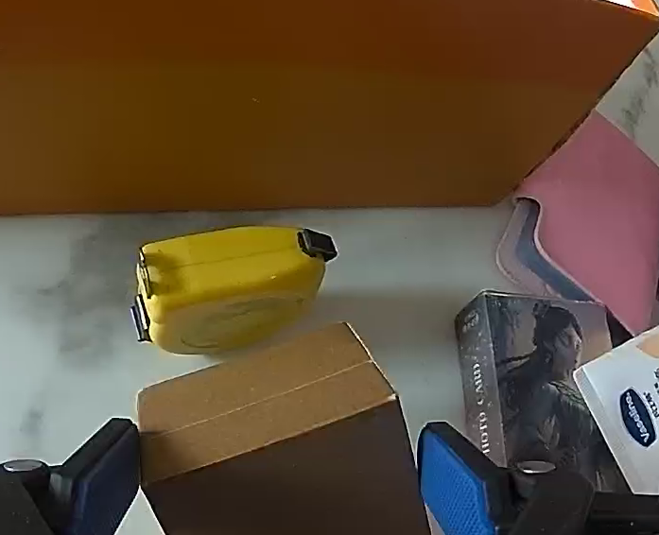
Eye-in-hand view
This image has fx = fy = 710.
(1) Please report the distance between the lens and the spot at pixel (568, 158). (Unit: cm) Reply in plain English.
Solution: Roughly 29.2 cm from the viewpoint.
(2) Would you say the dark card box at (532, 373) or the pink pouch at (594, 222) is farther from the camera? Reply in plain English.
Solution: The pink pouch is further away.
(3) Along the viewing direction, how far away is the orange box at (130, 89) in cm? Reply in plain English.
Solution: The orange box at (130, 89) sits about 18.1 cm away.
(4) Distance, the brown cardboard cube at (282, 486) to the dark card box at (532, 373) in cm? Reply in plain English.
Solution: About 13.0 cm, straight-line.
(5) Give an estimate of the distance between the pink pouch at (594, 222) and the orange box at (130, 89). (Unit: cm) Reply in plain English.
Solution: They're about 19.5 cm apart.
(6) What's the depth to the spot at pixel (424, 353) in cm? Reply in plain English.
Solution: Close to 25.3 cm.
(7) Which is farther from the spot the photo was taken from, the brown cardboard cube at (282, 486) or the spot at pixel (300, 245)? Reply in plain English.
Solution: Farther: the spot at pixel (300, 245)
